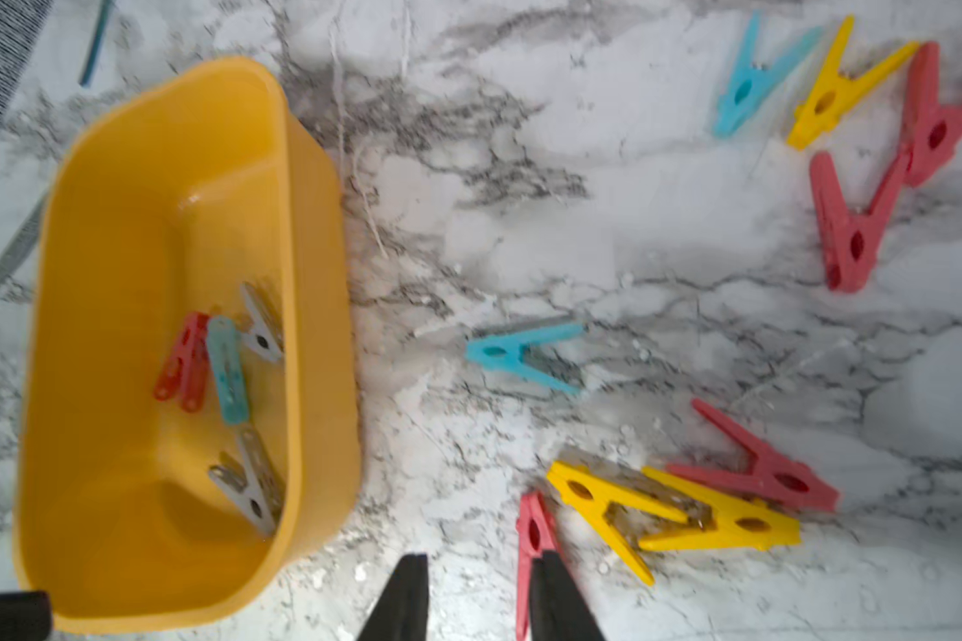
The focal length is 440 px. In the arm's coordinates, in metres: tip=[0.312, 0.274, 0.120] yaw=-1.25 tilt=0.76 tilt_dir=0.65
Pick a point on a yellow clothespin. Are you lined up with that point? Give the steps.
Yellow clothespin: at (837, 93)
Where the gripper would land if lowered straight down: (547, 521)
Error right in the picture ≈ 0.128 m
Error up in the picture ≈ 0.163 m
Picture right, in the arm's axes = (cos(yaw), sin(yaw)) = (cos(-1.25), sin(-1.25)) = (0.315, -0.949)
Picture up, in the arm's axes = (-sin(yaw), cos(yaw)) = (0.949, 0.315)
Move = error right × picture right + error up × picture up = 0.128 × (0.315, -0.949) + 0.163 × (0.949, 0.315) = (0.195, -0.070) m
Target = tip + move = (0.312, 0.274) + (0.195, -0.070) = (0.507, 0.204) m
Length of the move = √(0.195² + (-0.070)²) = 0.207 m
Lined up (within 0.02 m)? 0.207 ≥ 0.02, so no
